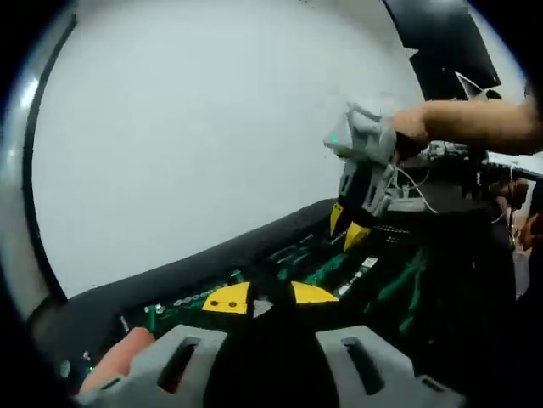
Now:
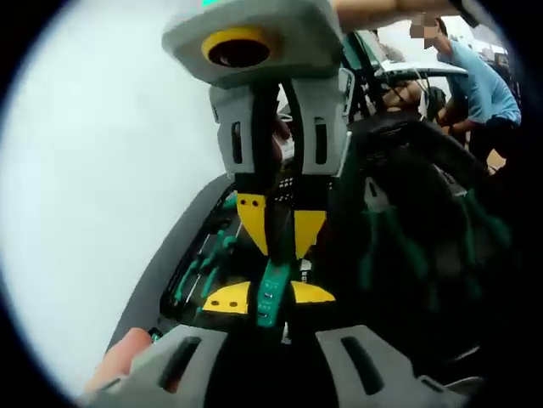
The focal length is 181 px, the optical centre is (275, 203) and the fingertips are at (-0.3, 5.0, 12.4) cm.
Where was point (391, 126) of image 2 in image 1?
[463, 209]
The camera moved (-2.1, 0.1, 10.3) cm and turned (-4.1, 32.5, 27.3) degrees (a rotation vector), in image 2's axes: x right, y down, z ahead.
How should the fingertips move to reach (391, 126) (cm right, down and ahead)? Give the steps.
Match in image 1: (463, 209)
Lens distortion: too large to triangulate
Depth by eye ≈ 21.4 cm
Right of the camera ≈ 17.8 cm
Down from the camera ≈ -11.8 cm
From the fingertips = (right, down, depth) - fingertips = (17.8, -11.8, 21.4) - (-0.3, 5.0, 12.4) = (18.1, -16.8, 9.0) cm
Would the fingertips close on that exact spot? no
